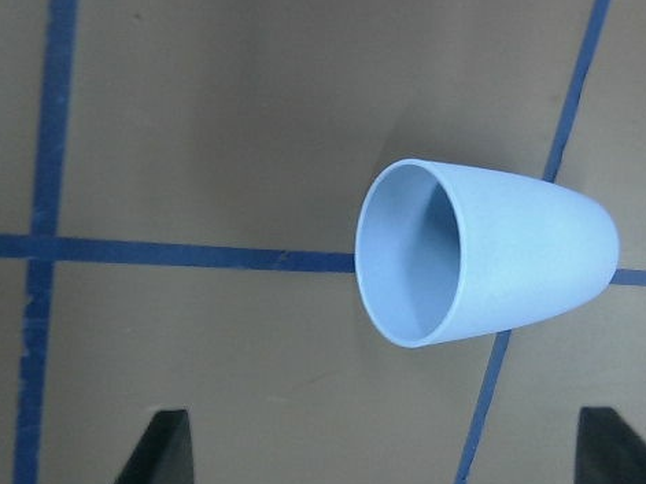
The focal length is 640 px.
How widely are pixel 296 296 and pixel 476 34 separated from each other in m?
0.151

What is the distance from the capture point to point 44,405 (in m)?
0.269

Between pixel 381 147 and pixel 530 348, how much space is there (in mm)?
157

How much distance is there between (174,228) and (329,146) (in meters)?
0.078

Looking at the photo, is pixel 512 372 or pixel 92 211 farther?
pixel 512 372

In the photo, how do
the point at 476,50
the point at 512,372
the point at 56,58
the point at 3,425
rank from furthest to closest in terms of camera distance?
the point at 512,372
the point at 476,50
the point at 3,425
the point at 56,58

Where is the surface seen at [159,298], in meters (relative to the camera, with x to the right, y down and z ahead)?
(-0.071, 0.025, 0.277)

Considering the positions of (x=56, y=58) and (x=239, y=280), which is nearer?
(x=56, y=58)

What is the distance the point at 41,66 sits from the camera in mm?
240

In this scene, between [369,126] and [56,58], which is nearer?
[56,58]

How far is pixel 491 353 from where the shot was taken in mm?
357

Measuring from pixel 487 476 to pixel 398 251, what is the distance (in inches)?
6.93

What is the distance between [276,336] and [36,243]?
113mm

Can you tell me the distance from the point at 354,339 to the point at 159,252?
0.354 feet

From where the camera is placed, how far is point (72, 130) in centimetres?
24.8

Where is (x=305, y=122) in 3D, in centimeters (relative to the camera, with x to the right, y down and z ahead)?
(-0.8, -5.3, 28.4)

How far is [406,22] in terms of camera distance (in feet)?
0.957

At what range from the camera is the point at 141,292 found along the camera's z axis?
274mm

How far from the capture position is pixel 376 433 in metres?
0.340

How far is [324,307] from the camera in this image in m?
0.309

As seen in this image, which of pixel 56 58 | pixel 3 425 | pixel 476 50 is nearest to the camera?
pixel 56 58

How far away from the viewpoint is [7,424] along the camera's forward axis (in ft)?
0.869

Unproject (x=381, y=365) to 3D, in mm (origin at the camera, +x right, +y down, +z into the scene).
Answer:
(31, 65, 330)
